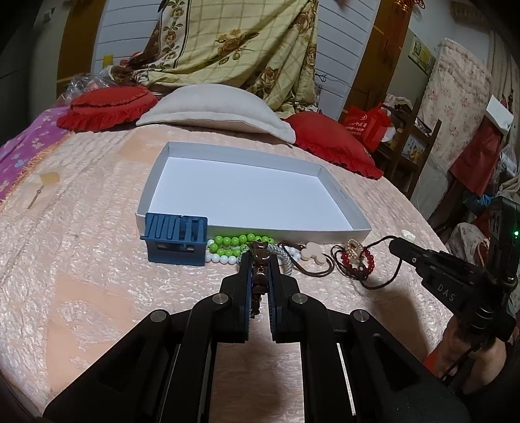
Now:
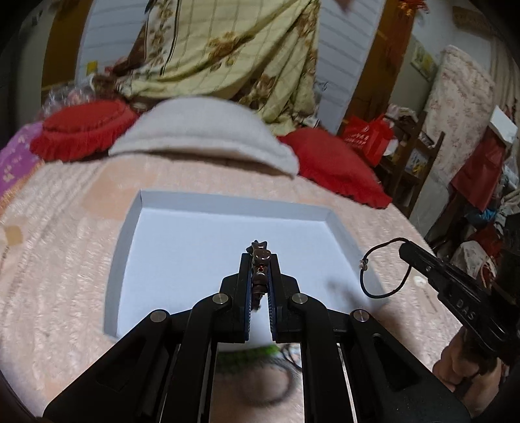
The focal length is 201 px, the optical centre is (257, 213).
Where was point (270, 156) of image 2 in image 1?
[272, 127]
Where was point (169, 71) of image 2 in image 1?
[182, 64]
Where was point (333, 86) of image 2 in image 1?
[332, 78]
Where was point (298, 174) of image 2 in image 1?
[296, 144]
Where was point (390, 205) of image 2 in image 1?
[382, 178]
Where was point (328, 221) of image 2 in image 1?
[320, 175]
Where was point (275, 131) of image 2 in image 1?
[278, 118]
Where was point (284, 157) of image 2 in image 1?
[284, 129]
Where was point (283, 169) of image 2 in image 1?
[282, 137]
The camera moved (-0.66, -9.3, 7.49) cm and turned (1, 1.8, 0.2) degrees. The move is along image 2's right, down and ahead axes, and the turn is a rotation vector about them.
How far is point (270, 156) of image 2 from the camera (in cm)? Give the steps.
Match in image 1: (272, 127)
Lens distortion: too large to triangulate
Depth ≈ 42.3 cm
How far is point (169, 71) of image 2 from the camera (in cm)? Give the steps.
Match in image 1: (182, 64)
Lens distortion: too large to triangulate
Depth ≈ 68.4 cm
